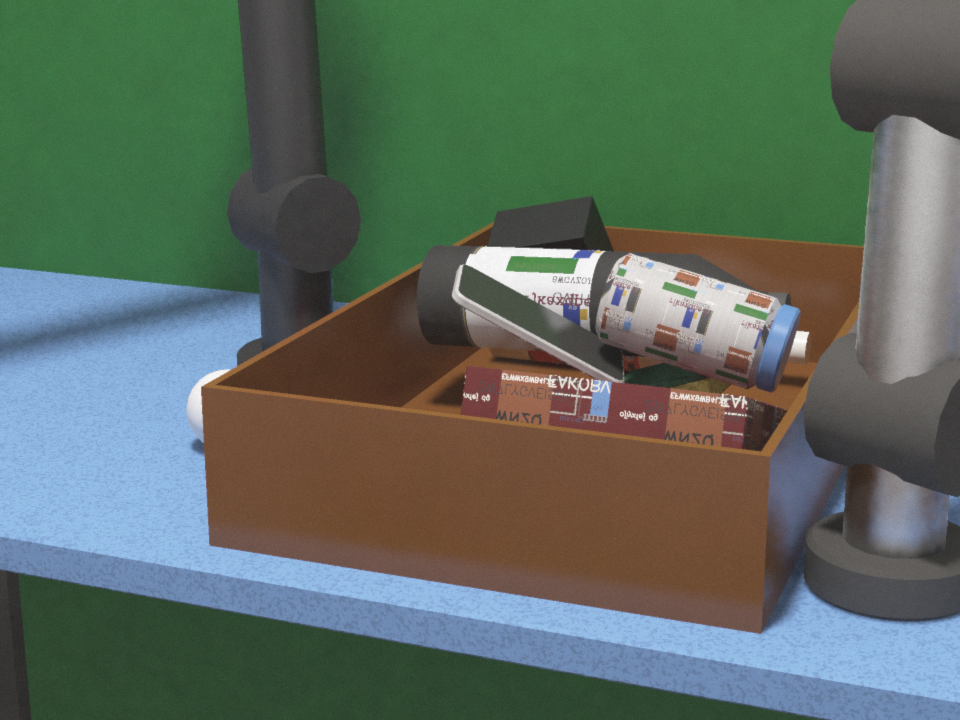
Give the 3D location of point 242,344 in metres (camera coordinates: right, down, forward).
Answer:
(-0.241, -0.016, 1.687)

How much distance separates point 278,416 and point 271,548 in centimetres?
10.0

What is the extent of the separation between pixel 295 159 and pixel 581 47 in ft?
1.18

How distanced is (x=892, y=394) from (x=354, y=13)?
88.7cm

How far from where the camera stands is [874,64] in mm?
1011

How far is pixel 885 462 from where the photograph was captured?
1063mm

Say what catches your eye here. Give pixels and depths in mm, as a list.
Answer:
- phone (537, 325): 1296 mm

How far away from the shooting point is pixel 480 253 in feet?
4.69

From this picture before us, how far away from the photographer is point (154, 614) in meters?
2.07

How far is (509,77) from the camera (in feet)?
5.59

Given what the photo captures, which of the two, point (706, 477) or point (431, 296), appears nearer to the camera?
point (706, 477)

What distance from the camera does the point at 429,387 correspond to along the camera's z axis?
60.62 inches

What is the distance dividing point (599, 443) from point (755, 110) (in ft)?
2.16

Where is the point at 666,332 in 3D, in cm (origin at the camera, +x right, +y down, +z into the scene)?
(14.2, -2.1, 126.8)

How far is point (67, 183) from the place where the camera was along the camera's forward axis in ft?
6.37

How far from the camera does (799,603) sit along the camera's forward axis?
3.613 ft

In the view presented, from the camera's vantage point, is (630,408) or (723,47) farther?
(723,47)

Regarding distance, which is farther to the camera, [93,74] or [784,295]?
[93,74]
